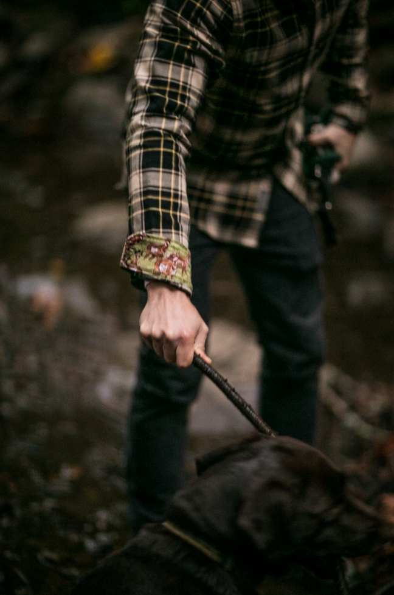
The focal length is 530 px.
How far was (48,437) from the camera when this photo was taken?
2.58m

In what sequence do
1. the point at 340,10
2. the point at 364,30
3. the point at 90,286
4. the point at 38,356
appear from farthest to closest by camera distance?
the point at 90,286 > the point at 38,356 > the point at 364,30 > the point at 340,10

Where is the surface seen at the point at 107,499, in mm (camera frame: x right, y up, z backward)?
(-381, -859, -2266)

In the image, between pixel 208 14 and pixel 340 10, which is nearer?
pixel 208 14

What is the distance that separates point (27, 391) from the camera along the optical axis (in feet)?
9.45

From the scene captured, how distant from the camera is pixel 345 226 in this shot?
5.14 m

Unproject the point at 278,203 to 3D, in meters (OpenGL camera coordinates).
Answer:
(0.28, 0.32, -1.83)

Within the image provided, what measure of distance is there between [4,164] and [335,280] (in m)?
3.97

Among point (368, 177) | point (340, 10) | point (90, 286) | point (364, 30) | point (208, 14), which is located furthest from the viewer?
point (368, 177)

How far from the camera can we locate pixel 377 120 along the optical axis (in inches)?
242

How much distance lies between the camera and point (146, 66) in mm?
1313

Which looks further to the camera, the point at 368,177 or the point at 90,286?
the point at 368,177

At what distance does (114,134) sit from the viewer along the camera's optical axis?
7.08 m

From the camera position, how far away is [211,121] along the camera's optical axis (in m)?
1.58

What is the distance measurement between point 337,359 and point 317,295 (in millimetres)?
1586

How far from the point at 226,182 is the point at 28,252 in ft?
9.83

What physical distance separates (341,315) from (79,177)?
11.2 feet

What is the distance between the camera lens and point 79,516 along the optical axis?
215cm

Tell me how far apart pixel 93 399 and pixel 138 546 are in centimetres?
162

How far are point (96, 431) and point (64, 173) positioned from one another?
159 inches

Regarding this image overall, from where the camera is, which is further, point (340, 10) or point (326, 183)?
point (326, 183)

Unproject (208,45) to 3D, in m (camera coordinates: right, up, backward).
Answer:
(0.03, 0.62, -1.31)

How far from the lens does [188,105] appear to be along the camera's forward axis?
1.32m
